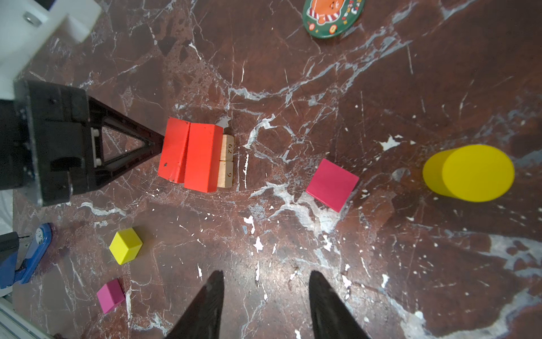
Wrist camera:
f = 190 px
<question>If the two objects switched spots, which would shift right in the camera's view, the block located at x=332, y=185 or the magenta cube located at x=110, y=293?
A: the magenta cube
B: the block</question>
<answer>A</answer>
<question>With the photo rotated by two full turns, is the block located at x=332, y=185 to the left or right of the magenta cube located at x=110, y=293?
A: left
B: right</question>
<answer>B</answer>
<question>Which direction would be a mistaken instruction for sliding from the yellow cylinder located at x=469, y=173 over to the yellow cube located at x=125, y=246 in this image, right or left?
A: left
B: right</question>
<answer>B</answer>
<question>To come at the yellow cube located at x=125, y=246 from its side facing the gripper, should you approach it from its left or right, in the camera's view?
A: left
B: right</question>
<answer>B</answer>
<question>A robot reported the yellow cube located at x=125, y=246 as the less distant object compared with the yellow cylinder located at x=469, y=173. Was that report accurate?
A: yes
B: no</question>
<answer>B</answer>
